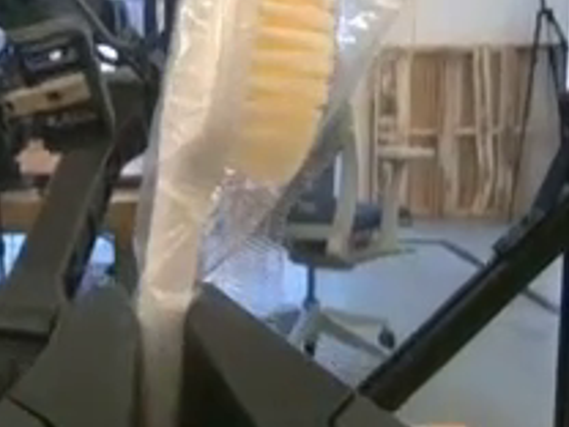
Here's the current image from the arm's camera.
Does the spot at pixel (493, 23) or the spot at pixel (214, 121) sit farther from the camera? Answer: The spot at pixel (493, 23) is further away.
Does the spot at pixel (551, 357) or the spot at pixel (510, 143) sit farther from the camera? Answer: The spot at pixel (510, 143) is further away.
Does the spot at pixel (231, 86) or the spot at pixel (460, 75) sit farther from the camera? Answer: The spot at pixel (460, 75) is further away.
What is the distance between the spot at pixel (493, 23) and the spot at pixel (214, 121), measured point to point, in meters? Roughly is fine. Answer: Somewhere around 5.1 m.
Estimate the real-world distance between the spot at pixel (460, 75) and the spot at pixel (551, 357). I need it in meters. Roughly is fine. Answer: 2.0 m
